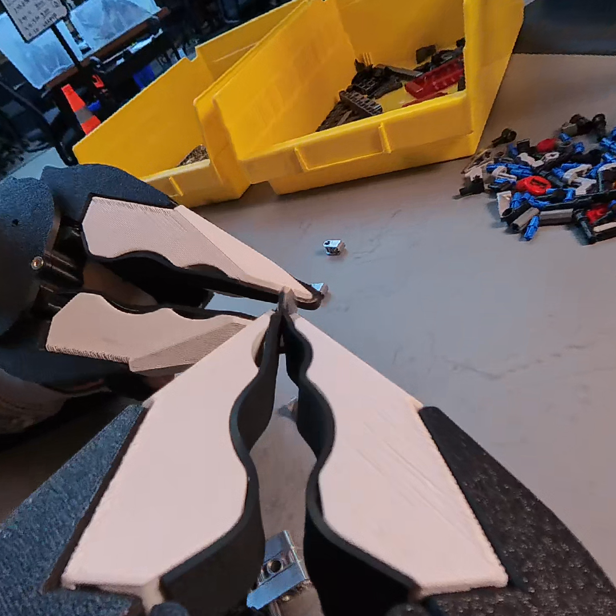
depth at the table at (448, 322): 0.253 m
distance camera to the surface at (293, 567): 0.173 m
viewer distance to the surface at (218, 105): 0.423 m
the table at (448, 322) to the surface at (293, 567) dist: 0.148 m
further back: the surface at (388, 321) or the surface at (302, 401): the surface at (388, 321)
